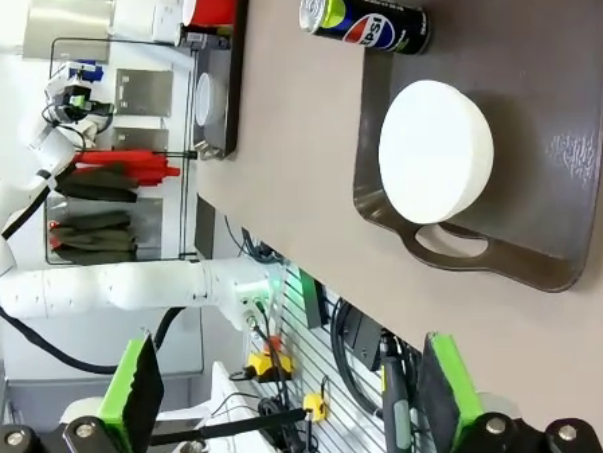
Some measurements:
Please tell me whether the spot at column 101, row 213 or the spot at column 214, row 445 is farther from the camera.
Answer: spot at column 101, row 213
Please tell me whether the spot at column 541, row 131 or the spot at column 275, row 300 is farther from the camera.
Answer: spot at column 275, row 300
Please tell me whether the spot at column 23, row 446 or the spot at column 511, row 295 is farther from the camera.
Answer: spot at column 511, row 295
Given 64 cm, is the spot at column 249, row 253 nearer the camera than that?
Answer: nope
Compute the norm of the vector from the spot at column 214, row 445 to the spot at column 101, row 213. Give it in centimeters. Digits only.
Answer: 311.3
